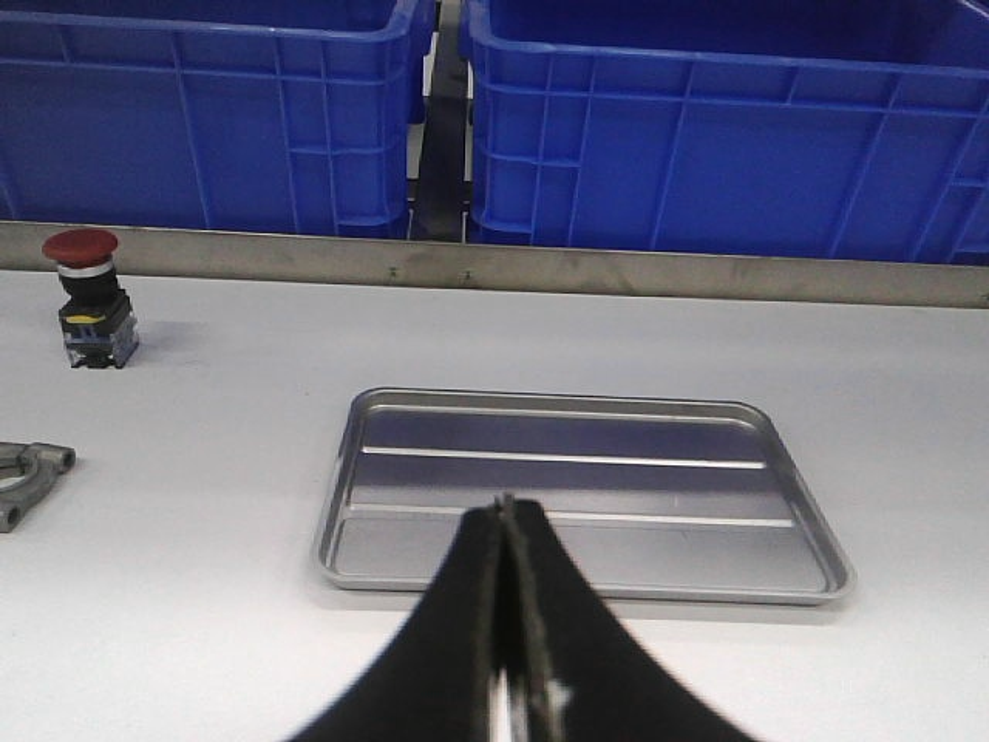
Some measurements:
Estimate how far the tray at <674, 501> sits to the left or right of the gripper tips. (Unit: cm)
8.7 cm right

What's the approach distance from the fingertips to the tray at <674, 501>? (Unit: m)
0.232 m

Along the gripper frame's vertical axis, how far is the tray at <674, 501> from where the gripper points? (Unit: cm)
13.1 cm down

